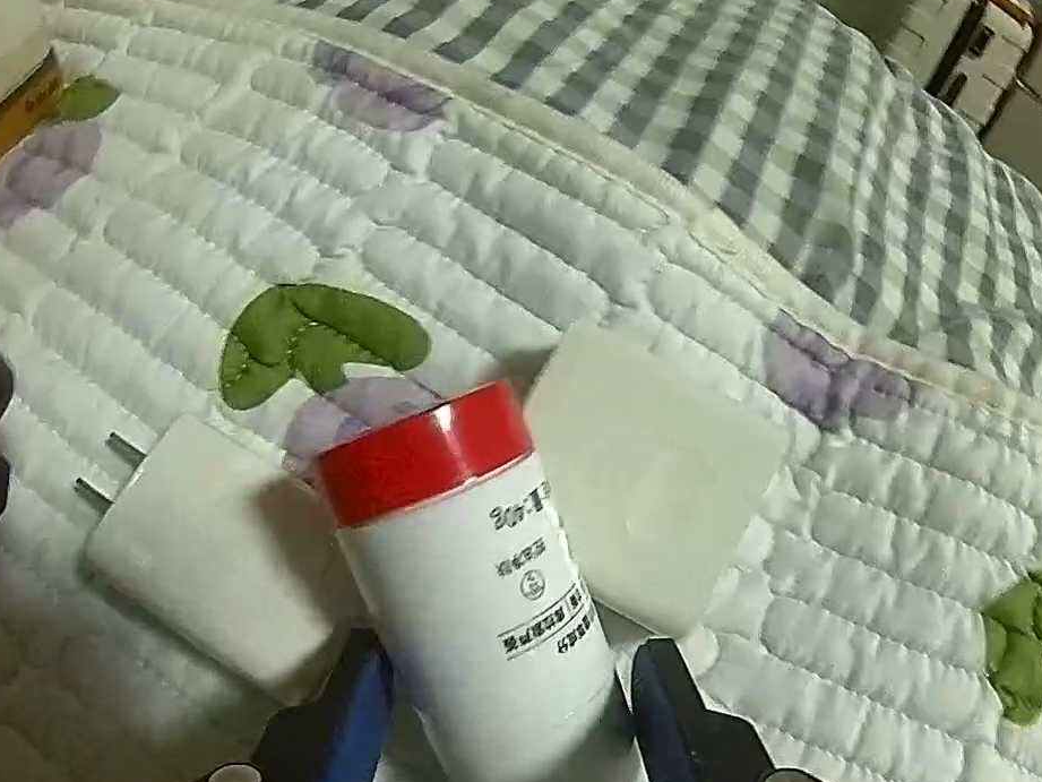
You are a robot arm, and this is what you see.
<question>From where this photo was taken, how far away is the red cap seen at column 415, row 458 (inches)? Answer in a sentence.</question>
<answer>Seen from the camera, the red cap seen at column 415, row 458 lies at a depth of 3.7 in.</answer>
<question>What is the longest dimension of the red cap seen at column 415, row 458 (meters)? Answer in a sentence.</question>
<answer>At full length, the red cap seen at column 415, row 458 measures close to 0.031 m.</answer>
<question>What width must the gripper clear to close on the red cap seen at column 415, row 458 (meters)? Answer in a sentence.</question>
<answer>A gripper closing on the red cap seen at column 415, row 458 needs an opening of about 0.012 m.</answer>
